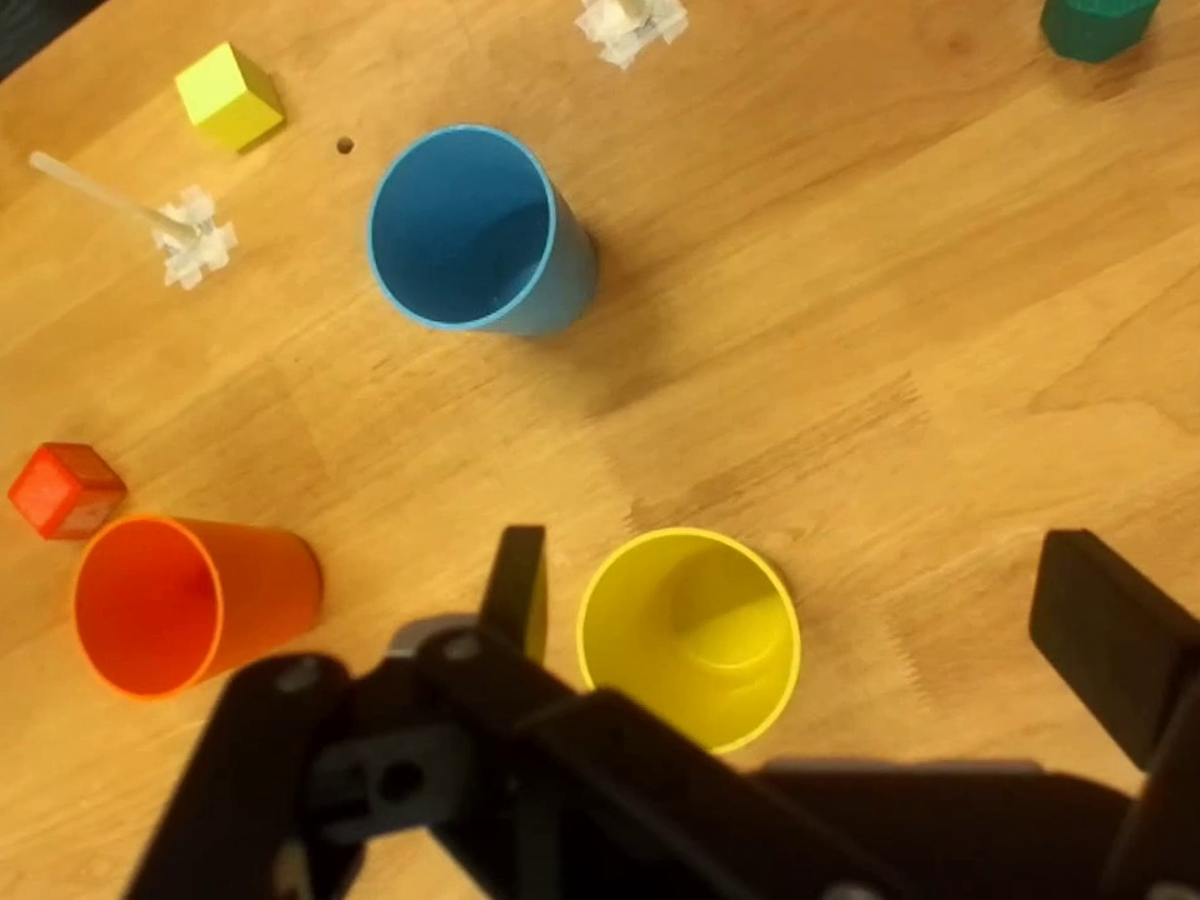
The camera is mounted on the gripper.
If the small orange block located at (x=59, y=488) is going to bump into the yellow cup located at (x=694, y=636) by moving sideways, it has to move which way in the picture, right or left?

right

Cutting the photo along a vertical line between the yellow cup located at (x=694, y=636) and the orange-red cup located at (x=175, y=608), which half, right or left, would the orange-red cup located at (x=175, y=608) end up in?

left

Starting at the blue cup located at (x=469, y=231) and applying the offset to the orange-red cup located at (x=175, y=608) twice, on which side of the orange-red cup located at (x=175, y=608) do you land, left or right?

left

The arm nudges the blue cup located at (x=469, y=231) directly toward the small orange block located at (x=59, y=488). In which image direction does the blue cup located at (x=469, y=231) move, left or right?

left

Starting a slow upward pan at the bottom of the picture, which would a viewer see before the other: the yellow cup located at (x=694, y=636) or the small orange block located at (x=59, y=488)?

the yellow cup

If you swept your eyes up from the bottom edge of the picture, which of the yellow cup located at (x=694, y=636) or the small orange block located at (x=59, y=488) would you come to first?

the yellow cup

